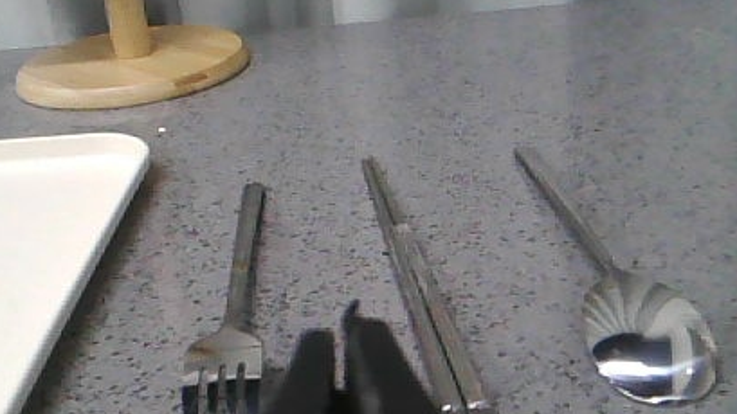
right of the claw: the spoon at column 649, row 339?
Yep
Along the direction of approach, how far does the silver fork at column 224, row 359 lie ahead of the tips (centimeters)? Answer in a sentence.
To be level with the silver fork at column 224, row 359, the gripper must still advance 12.8 centimeters.
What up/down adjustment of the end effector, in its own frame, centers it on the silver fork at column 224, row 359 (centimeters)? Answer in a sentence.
The up/down offset of the silver fork at column 224, row 359 from the tool axis, in the gripper's frame, is 8.1 centimeters down.
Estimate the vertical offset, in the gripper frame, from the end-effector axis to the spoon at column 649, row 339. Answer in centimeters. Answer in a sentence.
For the arm to point straight at the spoon at column 649, row 339, its up/down shift in the tool frame is 7.5 centimeters down.
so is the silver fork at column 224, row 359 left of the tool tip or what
Yep
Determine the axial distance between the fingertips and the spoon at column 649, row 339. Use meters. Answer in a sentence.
The approach-axis offset between the TCP and the spoon at column 649, row 339 is 0.130 meters.
